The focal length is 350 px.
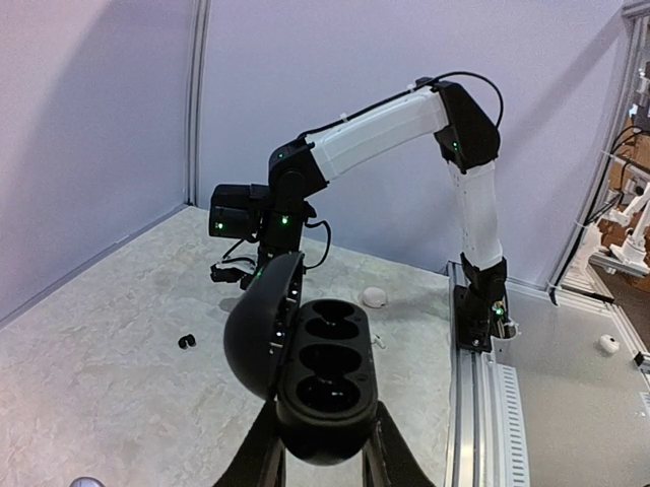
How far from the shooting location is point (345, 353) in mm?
88

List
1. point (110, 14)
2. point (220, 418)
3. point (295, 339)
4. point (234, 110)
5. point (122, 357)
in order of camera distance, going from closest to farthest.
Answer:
point (295, 339) → point (220, 418) → point (122, 357) → point (110, 14) → point (234, 110)

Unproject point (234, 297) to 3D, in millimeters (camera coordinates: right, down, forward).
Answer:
(-158, 107, 602)

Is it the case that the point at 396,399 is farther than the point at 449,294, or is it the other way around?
the point at 449,294

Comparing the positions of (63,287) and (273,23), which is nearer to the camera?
(63,287)

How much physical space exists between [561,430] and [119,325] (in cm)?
72.8

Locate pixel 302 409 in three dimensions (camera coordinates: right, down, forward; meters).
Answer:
(-0.004, 0.037, 0.068)

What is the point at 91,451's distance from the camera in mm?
292

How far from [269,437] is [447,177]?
2.482ft

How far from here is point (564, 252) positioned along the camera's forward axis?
0.714 metres

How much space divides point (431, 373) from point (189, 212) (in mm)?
700

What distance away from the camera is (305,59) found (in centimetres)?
72.5

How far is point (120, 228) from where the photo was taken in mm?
713

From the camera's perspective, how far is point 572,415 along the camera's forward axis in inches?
16.57

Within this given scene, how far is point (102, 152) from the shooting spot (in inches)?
23.55

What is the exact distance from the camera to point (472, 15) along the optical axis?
1.892 feet

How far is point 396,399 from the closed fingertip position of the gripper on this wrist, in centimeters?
41.4

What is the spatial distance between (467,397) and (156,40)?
931mm

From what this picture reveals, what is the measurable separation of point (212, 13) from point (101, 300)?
0.729 meters

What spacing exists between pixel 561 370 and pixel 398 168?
55.9cm

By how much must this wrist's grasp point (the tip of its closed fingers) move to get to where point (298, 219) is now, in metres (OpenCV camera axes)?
(-0.031, -0.077, 0.358)

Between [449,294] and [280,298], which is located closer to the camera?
[280,298]

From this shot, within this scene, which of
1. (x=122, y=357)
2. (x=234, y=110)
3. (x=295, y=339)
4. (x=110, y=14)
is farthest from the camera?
(x=234, y=110)

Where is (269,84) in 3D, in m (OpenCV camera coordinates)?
(-0.126, -0.372, 0.775)

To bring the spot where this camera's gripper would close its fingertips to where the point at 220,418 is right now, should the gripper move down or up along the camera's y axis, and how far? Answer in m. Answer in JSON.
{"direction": "down", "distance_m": 0.175}

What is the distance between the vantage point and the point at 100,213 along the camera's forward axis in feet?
2.092

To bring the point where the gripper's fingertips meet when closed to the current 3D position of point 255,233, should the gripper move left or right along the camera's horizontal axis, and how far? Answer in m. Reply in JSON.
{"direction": "left", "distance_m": 0.089}
